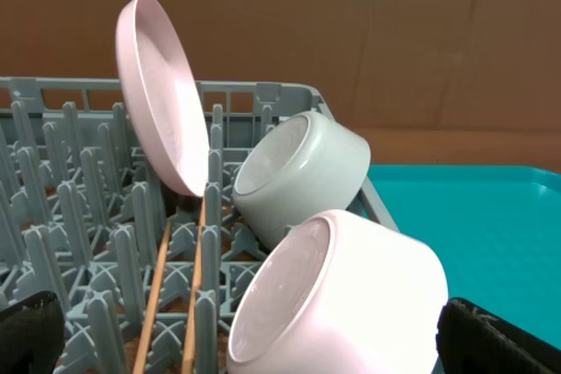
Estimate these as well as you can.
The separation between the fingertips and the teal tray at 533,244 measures 39.3 centimetres.
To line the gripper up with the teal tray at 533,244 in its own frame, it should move 27.3 centimetres right and 15.4 centimetres down.
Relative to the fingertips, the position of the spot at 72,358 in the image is lower.
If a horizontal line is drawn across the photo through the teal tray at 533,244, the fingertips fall below it.
